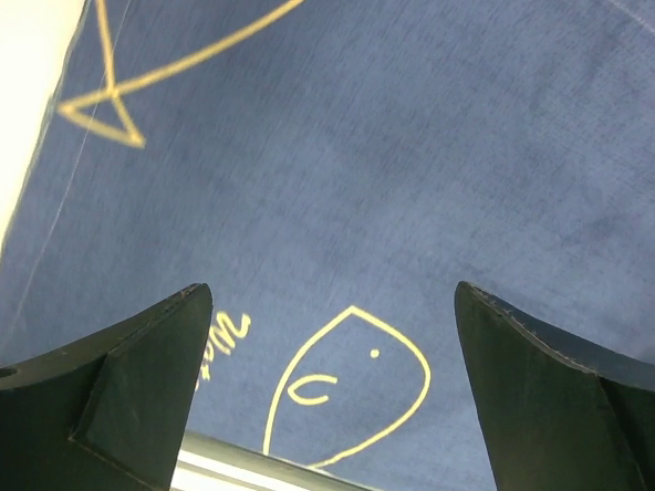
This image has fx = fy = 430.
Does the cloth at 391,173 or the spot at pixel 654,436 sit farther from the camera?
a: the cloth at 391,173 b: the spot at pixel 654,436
a

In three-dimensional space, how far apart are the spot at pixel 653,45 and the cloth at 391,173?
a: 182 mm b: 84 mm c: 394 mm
a

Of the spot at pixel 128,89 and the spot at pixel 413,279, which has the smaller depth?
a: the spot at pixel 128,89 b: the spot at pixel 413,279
a

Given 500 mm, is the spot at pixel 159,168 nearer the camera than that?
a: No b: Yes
b

